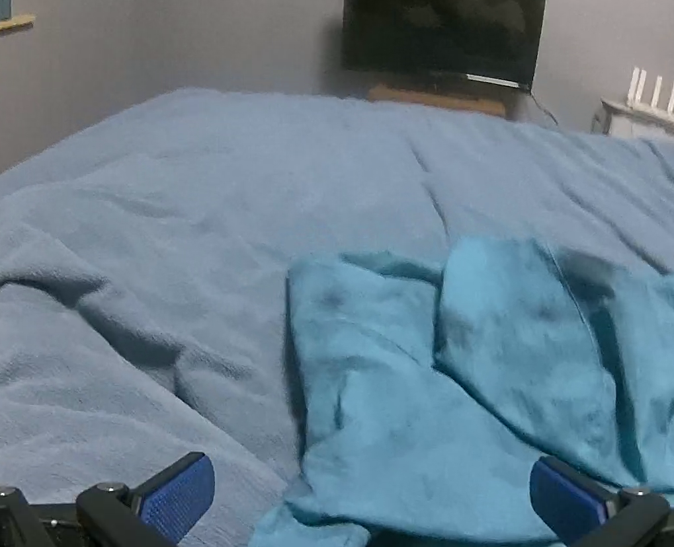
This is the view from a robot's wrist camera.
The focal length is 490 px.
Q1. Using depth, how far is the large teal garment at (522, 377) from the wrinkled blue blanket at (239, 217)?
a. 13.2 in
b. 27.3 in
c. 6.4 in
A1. a

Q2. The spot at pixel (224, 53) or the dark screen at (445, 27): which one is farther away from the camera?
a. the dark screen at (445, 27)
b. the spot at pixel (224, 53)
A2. b

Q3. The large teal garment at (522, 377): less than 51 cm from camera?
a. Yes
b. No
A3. a

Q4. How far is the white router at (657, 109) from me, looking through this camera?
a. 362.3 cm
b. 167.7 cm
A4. b

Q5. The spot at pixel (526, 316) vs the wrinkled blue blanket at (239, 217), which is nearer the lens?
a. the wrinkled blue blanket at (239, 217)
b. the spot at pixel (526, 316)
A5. b

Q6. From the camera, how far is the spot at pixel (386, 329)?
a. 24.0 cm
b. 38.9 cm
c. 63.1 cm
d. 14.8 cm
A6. b

